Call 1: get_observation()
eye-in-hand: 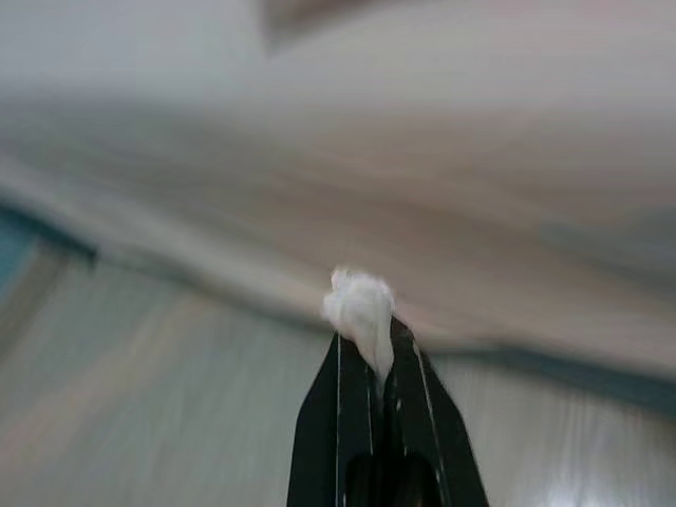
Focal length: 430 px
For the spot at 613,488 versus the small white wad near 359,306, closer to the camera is the small white wad near 359,306.
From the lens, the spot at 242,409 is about 21.9 inches away.
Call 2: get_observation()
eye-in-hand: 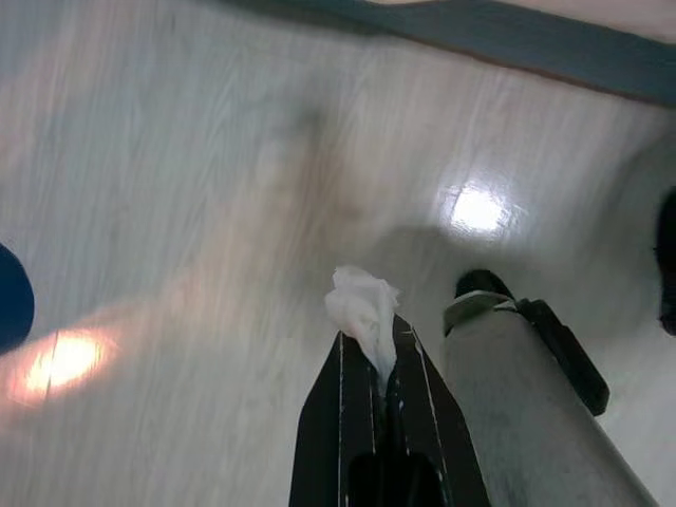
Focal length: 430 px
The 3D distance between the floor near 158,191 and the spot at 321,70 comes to 11.8 inches.
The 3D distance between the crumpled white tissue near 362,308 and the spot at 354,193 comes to 20.3 inches.
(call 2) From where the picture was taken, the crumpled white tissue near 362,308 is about 3.5 inches away.
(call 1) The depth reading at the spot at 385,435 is 2.9 inches.
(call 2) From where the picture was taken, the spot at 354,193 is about 23.5 inches away.
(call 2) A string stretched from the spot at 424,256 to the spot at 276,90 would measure 12.0 inches.
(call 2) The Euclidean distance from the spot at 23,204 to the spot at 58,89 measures 7.7 inches.
